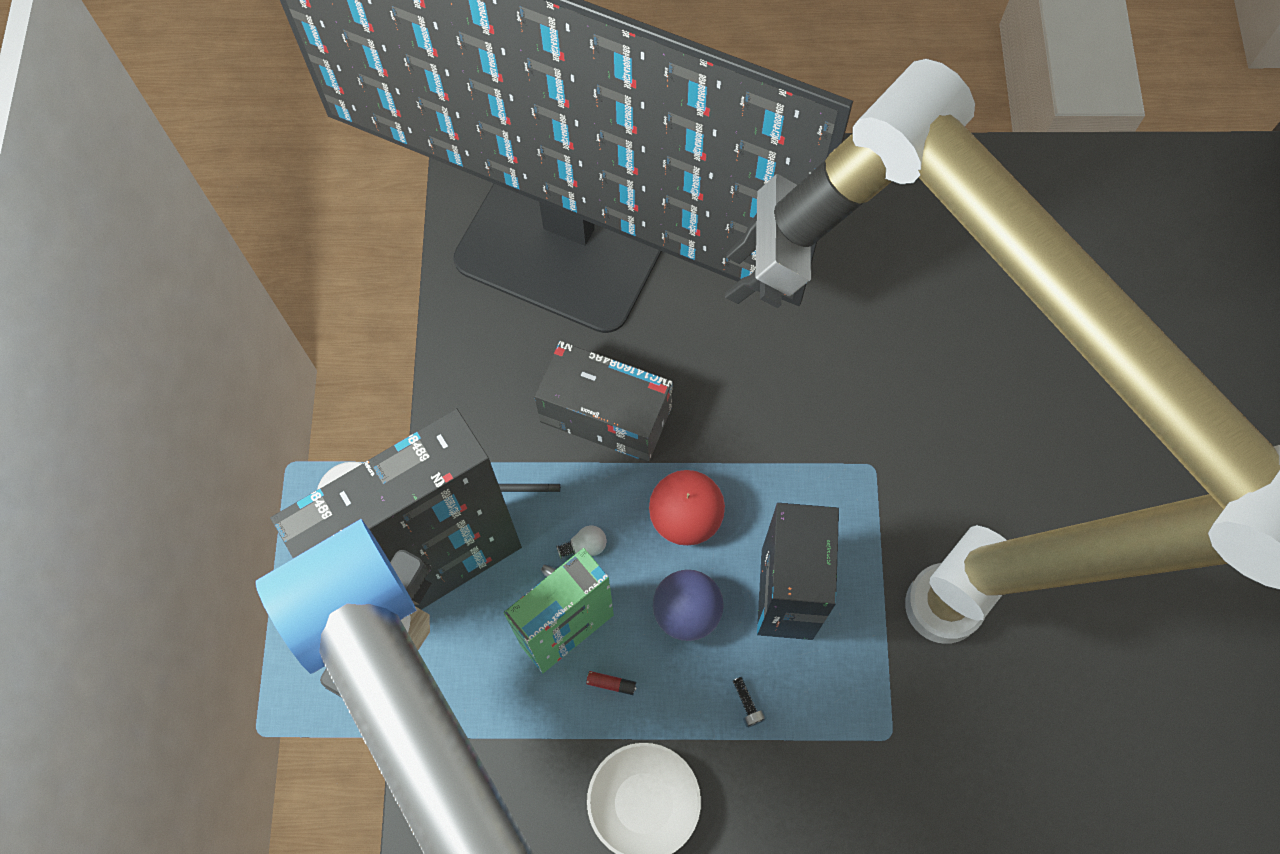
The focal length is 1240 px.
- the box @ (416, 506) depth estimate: 1.06 m
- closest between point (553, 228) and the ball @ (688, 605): The ball @ (688, 605)
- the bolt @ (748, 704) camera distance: 1.26 m
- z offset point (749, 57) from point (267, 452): 0.52 m
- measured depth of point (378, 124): 1.38 m
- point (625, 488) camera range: 1.36 m
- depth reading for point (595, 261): 1.44 m
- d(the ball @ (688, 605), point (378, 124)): 0.63 m
